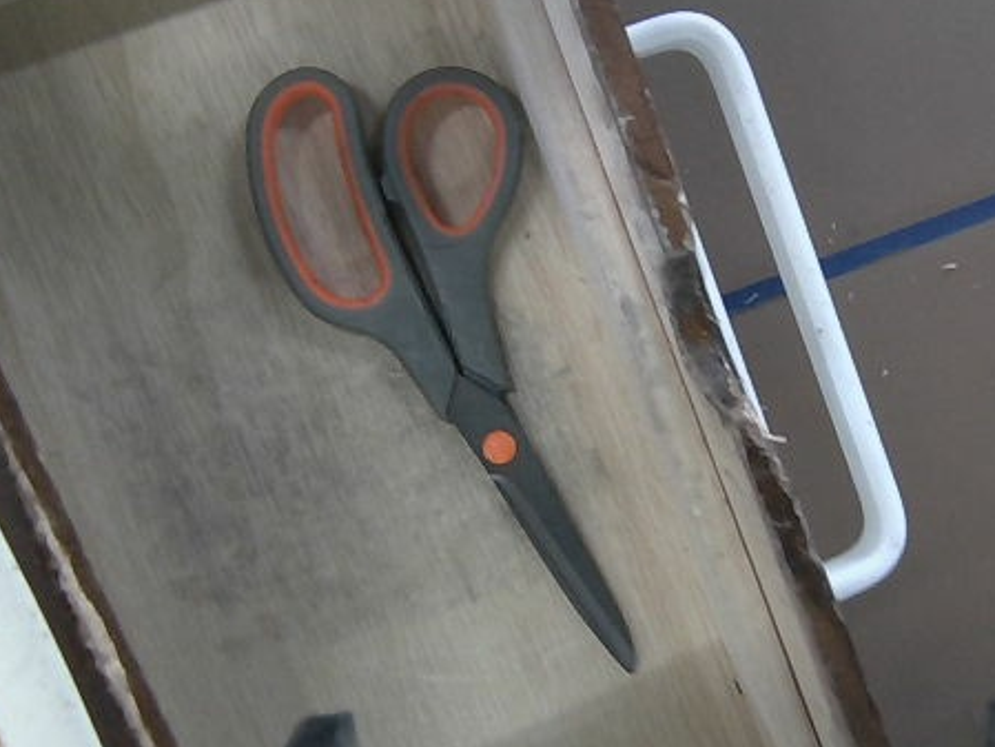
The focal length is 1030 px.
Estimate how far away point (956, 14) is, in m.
0.43
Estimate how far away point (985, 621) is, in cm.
45.0
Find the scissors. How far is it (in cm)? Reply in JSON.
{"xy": [402, 275], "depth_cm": 28.9}
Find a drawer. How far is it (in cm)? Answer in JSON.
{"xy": [255, 537], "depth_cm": 29.6}
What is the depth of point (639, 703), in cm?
31.2
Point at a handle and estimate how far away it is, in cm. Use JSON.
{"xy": [679, 32], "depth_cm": 26.7}
